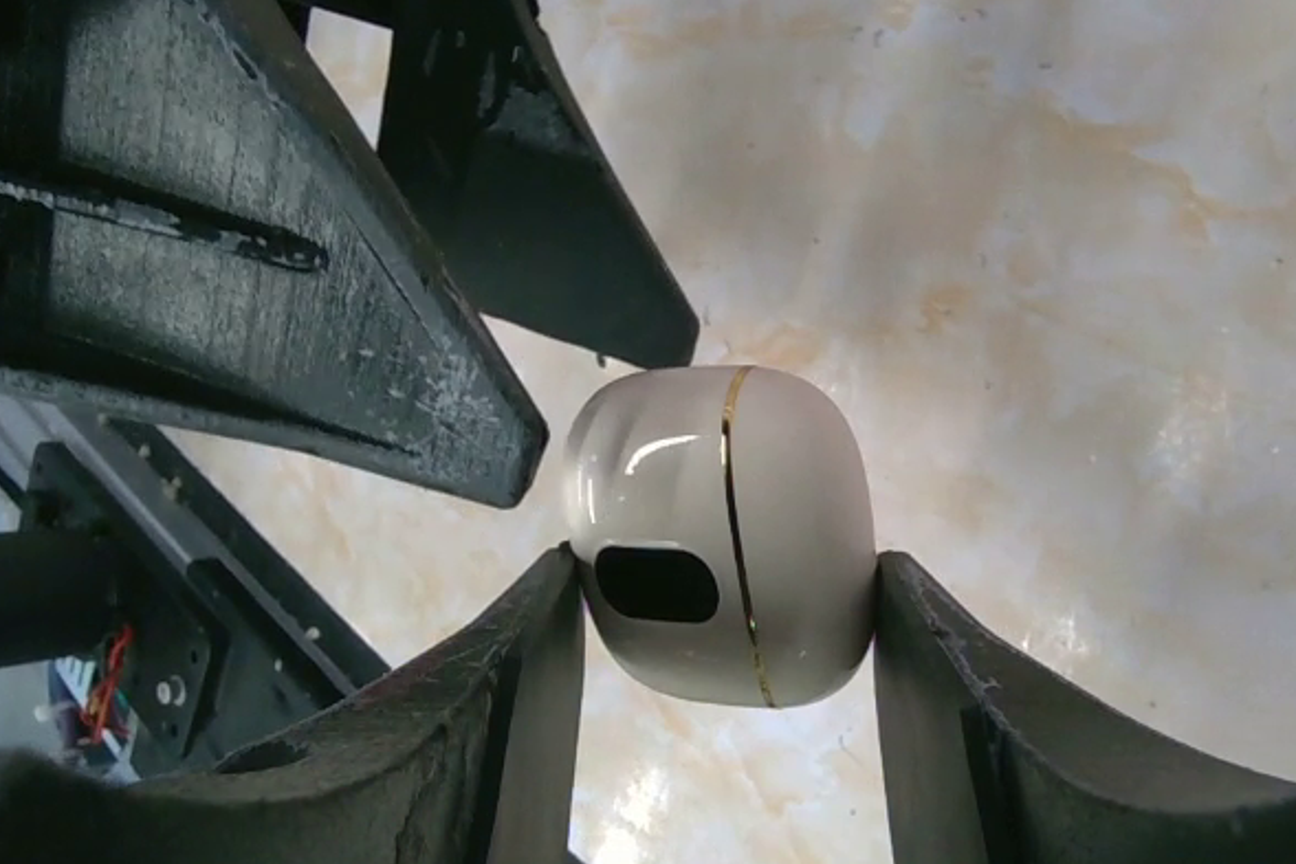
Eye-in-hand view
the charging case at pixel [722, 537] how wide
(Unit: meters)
0.042 meters
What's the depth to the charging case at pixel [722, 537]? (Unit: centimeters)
12.4 centimeters
